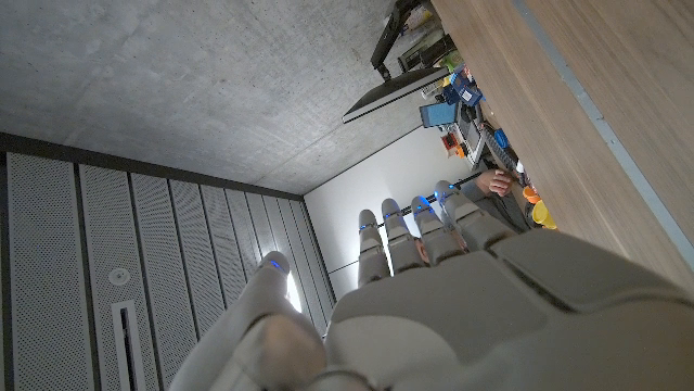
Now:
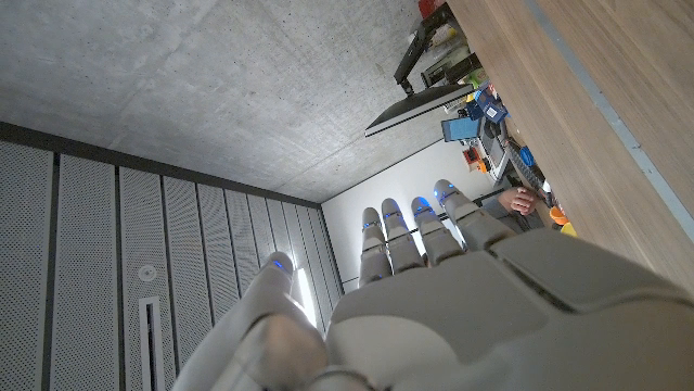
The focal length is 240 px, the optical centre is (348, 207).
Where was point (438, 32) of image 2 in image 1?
[413, 14]
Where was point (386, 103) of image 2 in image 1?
[364, 90]
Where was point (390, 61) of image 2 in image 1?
[367, 46]
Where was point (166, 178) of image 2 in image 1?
[134, 175]
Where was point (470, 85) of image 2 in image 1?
[445, 68]
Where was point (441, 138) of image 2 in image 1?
[420, 124]
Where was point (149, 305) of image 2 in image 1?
[123, 310]
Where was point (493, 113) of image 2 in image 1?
[469, 96]
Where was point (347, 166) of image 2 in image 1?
[328, 156]
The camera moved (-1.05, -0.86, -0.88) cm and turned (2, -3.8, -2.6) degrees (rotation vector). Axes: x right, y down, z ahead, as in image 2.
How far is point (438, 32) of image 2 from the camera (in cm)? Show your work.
Match in image 1: (413, 14)
Lens distortion: small, but non-square pixels can throw off triangulation
Depth by eye ≈ 106.5 cm
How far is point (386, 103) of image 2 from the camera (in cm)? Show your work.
Match in image 1: (364, 90)
Lens distortion: small, but non-square pixels can throw off triangulation
Depth by eye ≈ 155.0 cm
